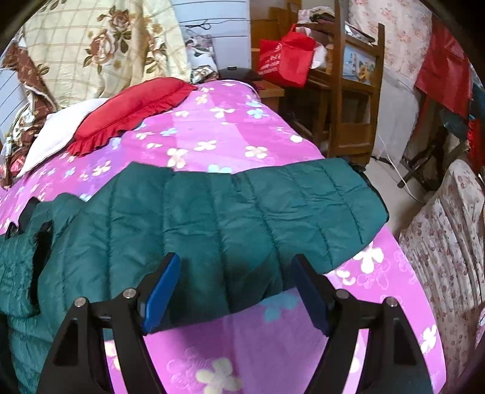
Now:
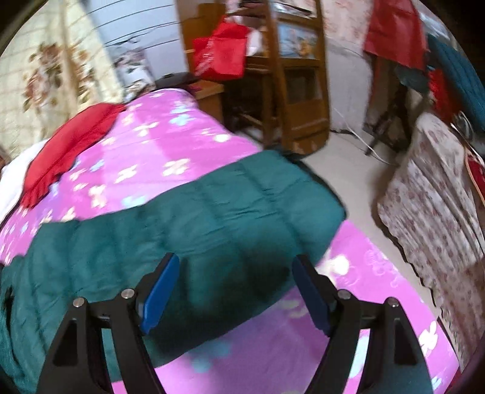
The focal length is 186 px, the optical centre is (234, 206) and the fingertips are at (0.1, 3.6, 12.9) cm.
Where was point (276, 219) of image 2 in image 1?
[344, 208]
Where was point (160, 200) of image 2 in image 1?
[250, 173]
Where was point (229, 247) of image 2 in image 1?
[311, 220]
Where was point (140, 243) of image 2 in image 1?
[234, 202]
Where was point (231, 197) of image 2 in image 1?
[312, 185]
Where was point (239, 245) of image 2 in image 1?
[318, 220]
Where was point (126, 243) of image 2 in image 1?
[221, 200]
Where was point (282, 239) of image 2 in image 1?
[347, 223]
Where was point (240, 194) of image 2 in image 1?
[319, 184]
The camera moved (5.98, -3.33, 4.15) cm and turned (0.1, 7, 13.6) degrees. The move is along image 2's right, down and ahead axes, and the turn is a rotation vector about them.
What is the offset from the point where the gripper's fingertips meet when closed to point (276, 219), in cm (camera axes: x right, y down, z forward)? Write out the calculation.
Match in image 1: (344, 208)
Lens distortion: too large to triangulate
Estimated depth ≈ 14.7 cm
Right of the camera = (x − centre x) × depth / focal length = (276 − 234) × 14.7 / 186 = 3.3 cm
Down from the camera = (y − centre y) × depth / focal length = (219 − 206) × 14.7 / 186 = 1.0 cm
Offset = (right, down, depth) − fingertips = (3.3, 1.0, 14.7) − (0.1, 3.6, 12.9) = (3.2, -2.6, 1.8) cm
Would the fingertips close on that exact spot? no
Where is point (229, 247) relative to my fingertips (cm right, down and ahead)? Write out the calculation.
Match in image 1: (311, 220)
Lens distortion: too large to triangulate
Estimated depth ≈ 13.8 cm
Right of the camera = (x − centre x) × depth / focal length = (229 − 234) × 13.8 / 186 = -0.4 cm
Down from the camera = (y − centre y) × depth / focal length = (247 − 206) × 13.8 / 186 = 3.0 cm
Offset = (right, down, depth) − fingertips = (-0.4, 3.0, 13.8) − (0.1, 3.6, 12.9) = (-0.5, -0.6, 0.9) cm
Would the fingertips close on that exact spot? maybe
